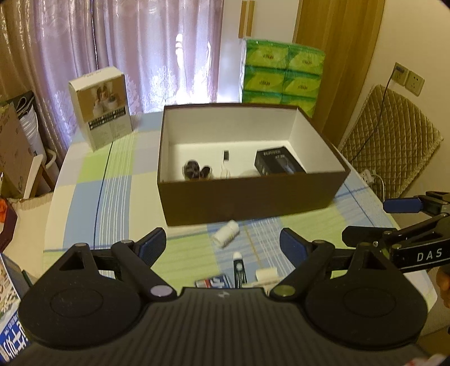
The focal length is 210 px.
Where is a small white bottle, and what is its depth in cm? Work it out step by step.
Position in the image: (226, 237)
Endpoints: (214, 244), (238, 225)
Apparent span = √((238 - 214)² + (244 - 225)²) = 31 px
True span ≈ 5.3 cm
Depth = focal length · true span / apparent span = 210 · 5.3 / 31 = 35.9 cm
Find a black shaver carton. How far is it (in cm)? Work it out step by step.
Position in the image: (277, 162)
Endpoints: (254, 161), (296, 160)
Apparent span = √((296 - 254)² + (161 - 160)²) = 42 px
True span ≈ 9.7 cm
Depth = focal length · true span / apparent span = 210 · 9.7 / 42 = 48.5 cm
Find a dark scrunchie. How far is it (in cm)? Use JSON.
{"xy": [194, 172], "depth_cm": 42.0}
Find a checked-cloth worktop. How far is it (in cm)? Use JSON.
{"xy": [84, 203], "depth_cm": 38.1}
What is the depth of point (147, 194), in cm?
41.8
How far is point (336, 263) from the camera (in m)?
0.084
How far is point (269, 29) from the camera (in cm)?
69.8
